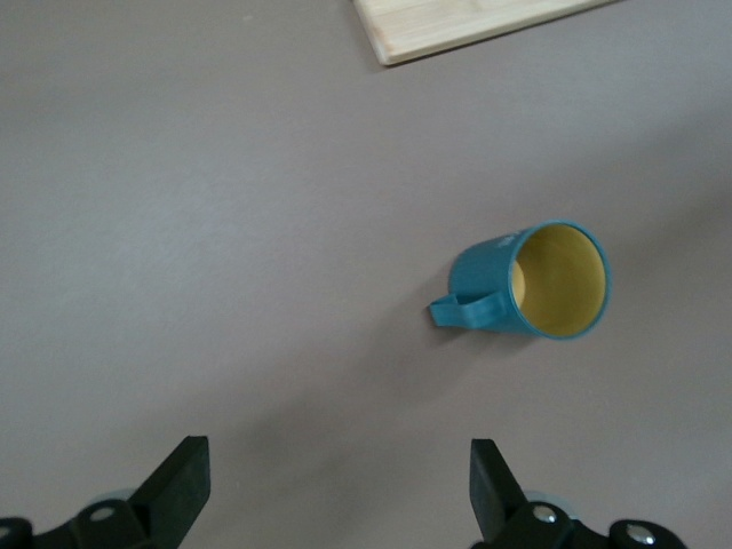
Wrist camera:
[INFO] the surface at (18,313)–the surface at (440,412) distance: 311 millimetres.
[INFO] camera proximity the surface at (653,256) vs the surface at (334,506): The surface at (334,506).
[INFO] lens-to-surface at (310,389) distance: 337 millimetres.
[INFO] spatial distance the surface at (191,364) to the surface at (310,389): 88 millimetres.
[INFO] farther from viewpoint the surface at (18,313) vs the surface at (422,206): The surface at (422,206).
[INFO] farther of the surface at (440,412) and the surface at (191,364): The surface at (440,412).
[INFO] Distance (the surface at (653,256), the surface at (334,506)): 388 millimetres.
